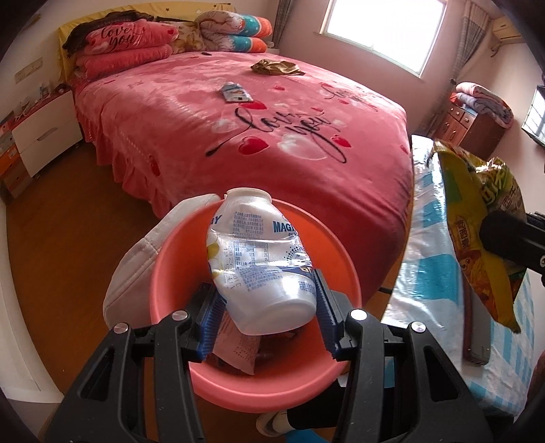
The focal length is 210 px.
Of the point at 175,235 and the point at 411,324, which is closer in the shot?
the point at 411,324

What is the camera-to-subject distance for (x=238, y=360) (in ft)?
0.746

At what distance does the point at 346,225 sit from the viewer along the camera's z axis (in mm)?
312

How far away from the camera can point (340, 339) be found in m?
0.068

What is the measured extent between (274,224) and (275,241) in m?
0.011

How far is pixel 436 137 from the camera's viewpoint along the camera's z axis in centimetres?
160.2

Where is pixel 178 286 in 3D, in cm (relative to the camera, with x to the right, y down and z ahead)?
(-9.1, 6.4, 19.0)

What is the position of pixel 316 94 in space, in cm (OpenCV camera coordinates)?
(18.9, -51.7, 71.7)

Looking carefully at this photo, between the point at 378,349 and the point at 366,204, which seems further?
the point at 366,204

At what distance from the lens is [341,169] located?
0.373 meters

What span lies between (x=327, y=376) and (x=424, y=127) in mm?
2857

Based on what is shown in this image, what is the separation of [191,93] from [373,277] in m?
0.701

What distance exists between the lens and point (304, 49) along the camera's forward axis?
2091 mm

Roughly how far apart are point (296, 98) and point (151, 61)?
44.79 inches

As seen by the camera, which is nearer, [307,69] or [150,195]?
[150,195]

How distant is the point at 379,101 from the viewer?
1029mm

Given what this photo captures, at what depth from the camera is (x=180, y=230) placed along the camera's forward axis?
0.196 meters

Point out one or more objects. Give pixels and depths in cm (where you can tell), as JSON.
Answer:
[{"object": "pale pink wrapper", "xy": [238, 351], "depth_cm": 23.6}, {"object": "pink bed", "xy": [191, 112], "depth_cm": 43.9}, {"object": "crumpled gold wrapper", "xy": [276, 67], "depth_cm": 84.7}, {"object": "blue-and-white checked table", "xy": [508, 358]}, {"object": "pink basin", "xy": [258, 385], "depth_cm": 15.9}, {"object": "small blue-and-white packet", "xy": [234, 92], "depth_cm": 54.6}]
